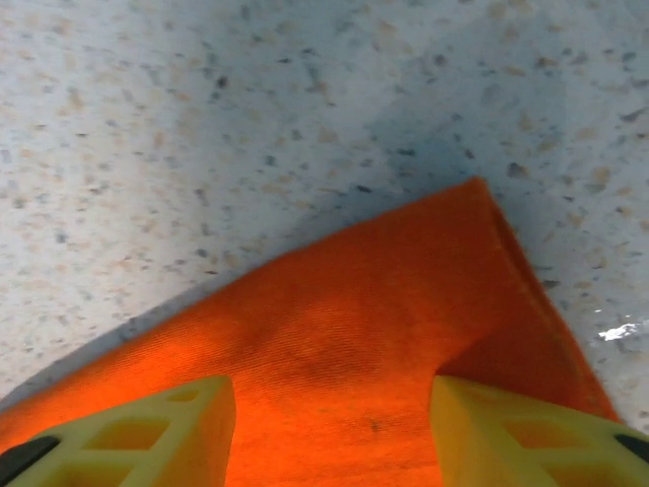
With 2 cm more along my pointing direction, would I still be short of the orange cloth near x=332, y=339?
No

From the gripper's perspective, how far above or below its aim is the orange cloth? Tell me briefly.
Looks like 1.0 cm up.

